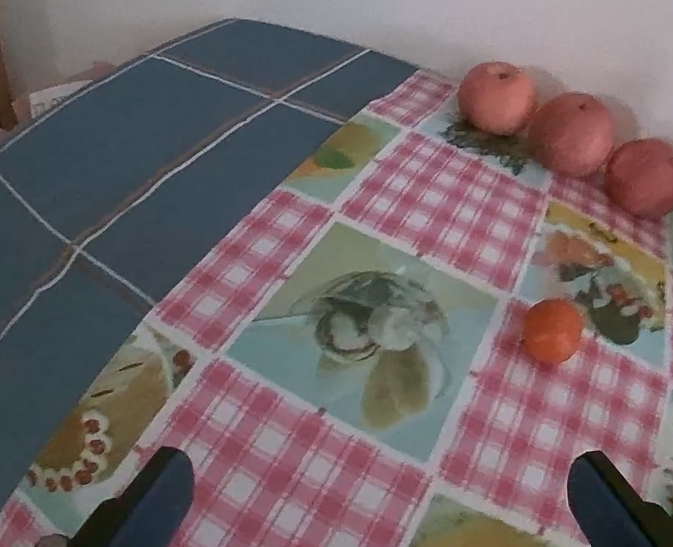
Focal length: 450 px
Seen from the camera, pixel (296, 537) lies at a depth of 170 mm.
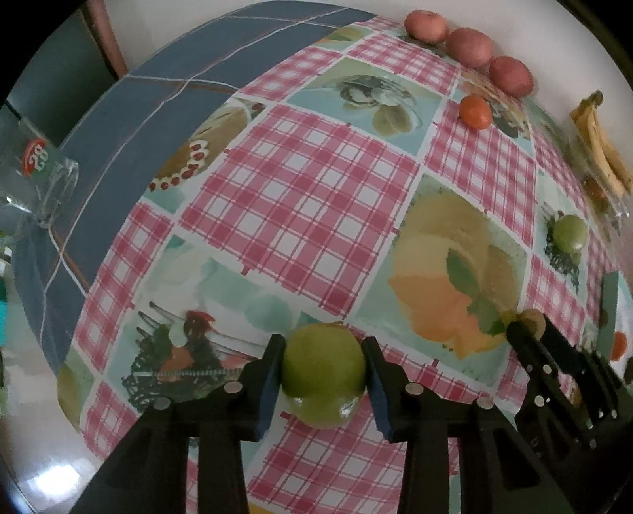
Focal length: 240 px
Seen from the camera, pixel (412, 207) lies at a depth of 147 mm.
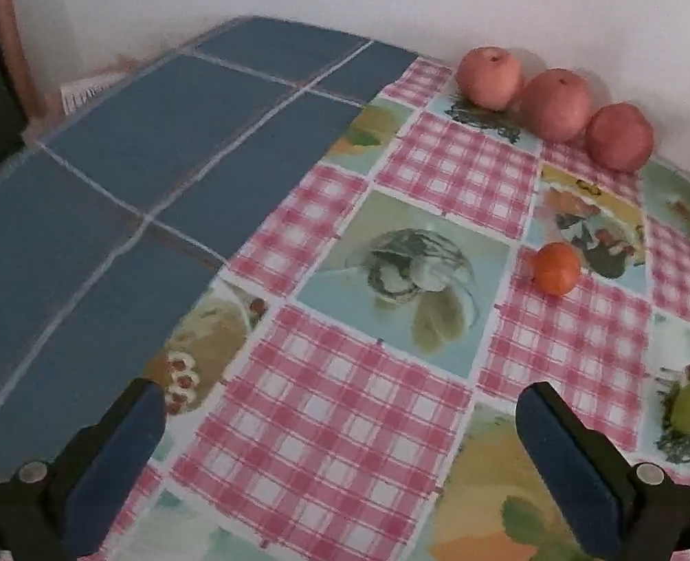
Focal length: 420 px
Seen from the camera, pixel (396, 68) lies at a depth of 445 mm.
